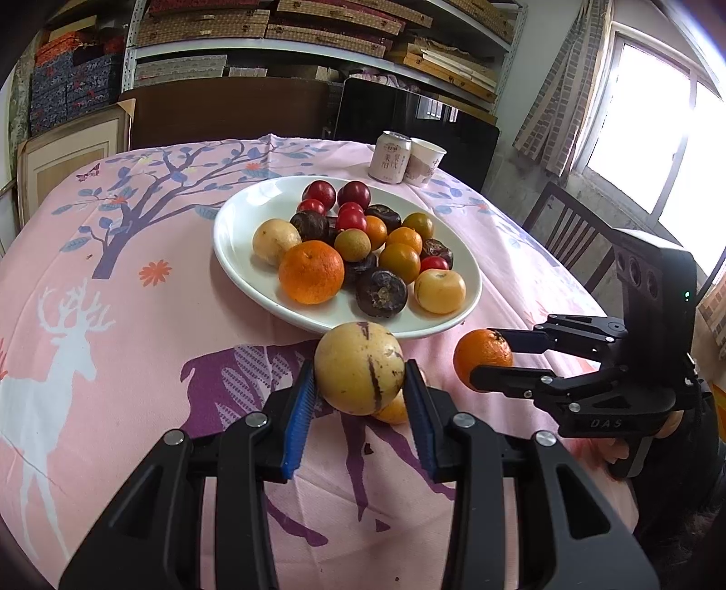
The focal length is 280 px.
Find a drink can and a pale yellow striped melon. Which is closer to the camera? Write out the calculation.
Drink can: pixel (390, 157), depth ≈ 44.0 cm
Pale yellow striped melon: pixel (359, 368), depth ≈ 10.2 cm
Comparison: 10.2 < 44.0
Closer to the camera: pale yellow striped melon
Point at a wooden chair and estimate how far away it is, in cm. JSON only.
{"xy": [567, 227], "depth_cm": 74.0}
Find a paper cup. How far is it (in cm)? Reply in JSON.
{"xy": [424, 161], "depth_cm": 46.1}
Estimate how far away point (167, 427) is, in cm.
12.2
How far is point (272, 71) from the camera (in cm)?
88.1
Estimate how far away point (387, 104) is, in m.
0.992
